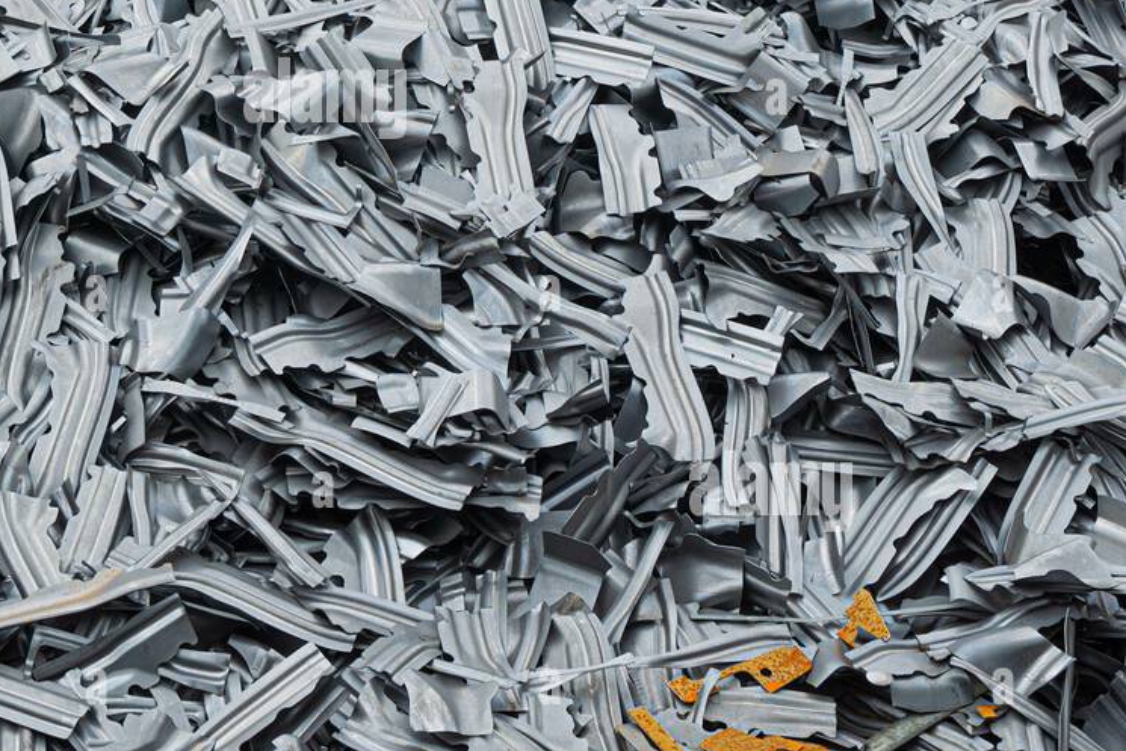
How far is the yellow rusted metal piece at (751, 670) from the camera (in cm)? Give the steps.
Edges: (675, 698), (810, 657)
Physical size ≈ 25.0 cm
Apparent size = √((810 − 675)² + (698 − 657)²) = 141 px
Focal length ≈ 1850 px
Depth = focal length × physical size / apparent size = 1850 × 25.0 / 141 = 328.0 cm
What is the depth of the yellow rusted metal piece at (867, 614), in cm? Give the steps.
Edges: (861, 589), (885, 641)
Physical size ≈ 10.5 cm
Apparent size = √((885 − 861)² + (641 − 589)²) = 57 px
Depth = focal length × physical size / apparent size = 1850 × 10.5 / 57 = 340.8 cm
